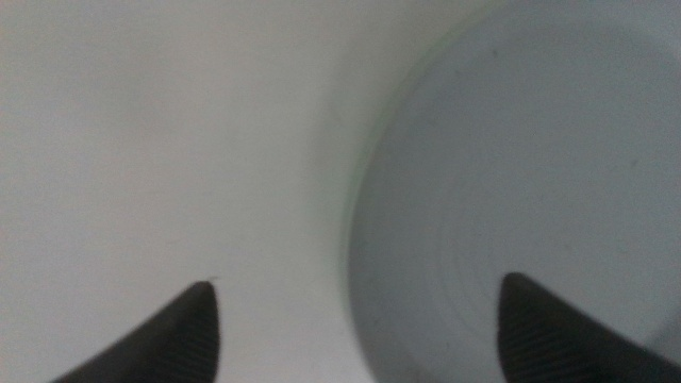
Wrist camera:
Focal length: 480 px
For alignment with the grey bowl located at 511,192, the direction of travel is right.
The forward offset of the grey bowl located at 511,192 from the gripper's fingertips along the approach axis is 72mm.
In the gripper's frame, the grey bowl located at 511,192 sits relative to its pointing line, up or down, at 2mm up.
